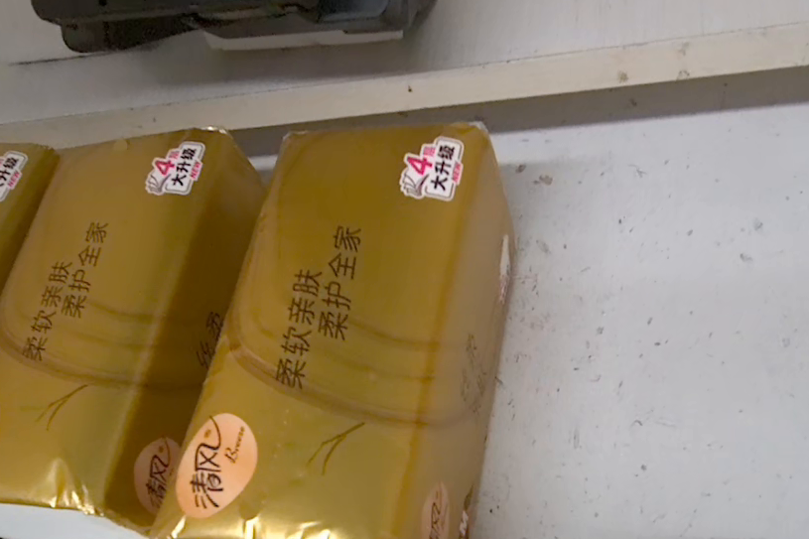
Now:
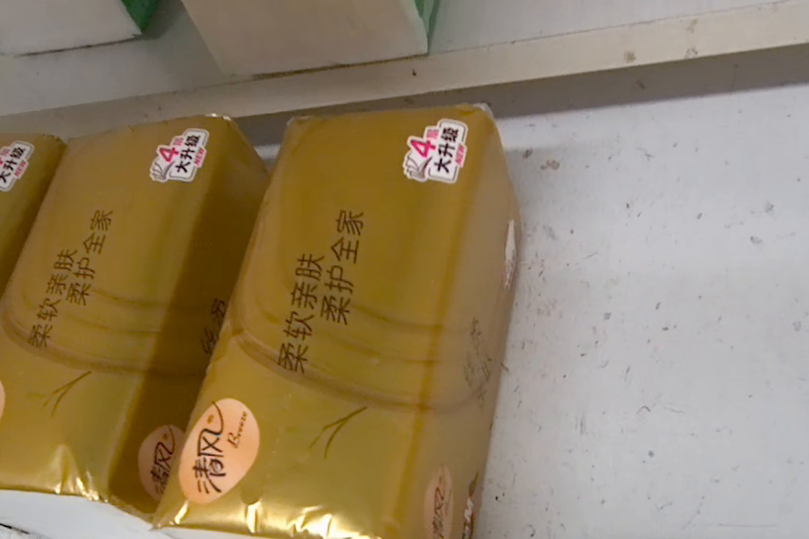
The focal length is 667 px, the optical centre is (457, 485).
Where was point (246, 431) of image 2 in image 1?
[244, 446]
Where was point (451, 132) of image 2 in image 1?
[447, 150]
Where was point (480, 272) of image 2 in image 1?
[476, 288]
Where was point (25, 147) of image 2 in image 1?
[18, 157]
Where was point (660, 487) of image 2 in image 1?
[653, 501]
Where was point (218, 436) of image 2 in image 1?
[216, 451]
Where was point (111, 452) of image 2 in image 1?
[107, 465]
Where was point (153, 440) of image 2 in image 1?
[148, 453]
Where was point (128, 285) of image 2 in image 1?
[124, 298]
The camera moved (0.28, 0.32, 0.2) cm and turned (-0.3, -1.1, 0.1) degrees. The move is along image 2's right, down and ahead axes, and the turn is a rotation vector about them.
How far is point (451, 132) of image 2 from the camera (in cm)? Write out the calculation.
Same point in image 1: (447, 150)
Lens distortion: small, but non-square pixels can throw off triangulation
Depth ≈ 23.2 cm
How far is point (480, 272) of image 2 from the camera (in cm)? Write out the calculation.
Same point in image 1: (476, 288)
Lens distortion: small, but non-square pixels can throw off triangulation
Depth ≈ 24.0 cm
